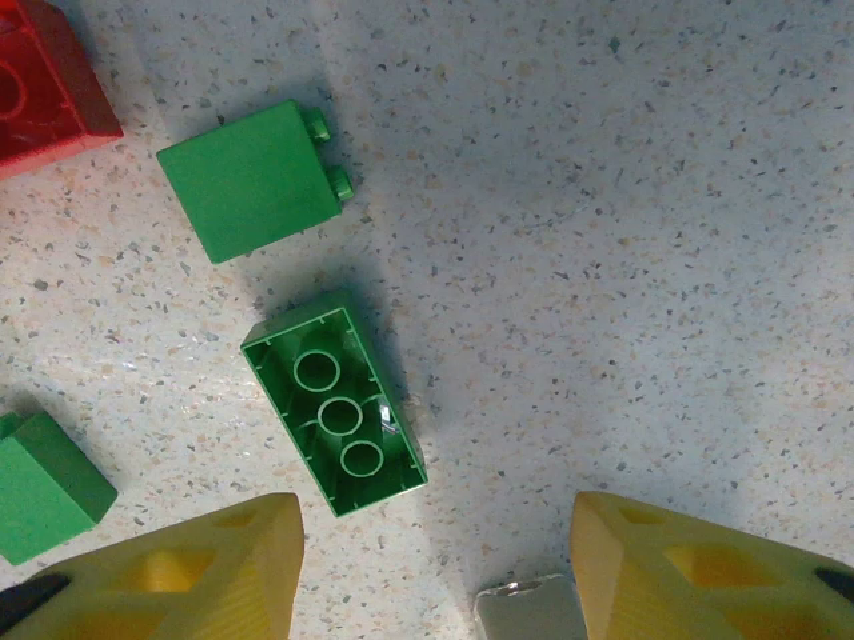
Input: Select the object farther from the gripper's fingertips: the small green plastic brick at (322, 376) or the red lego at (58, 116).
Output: The red lego
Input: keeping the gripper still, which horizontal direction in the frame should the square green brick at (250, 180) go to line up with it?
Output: Right
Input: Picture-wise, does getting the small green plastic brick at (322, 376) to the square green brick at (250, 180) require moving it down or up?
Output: Up
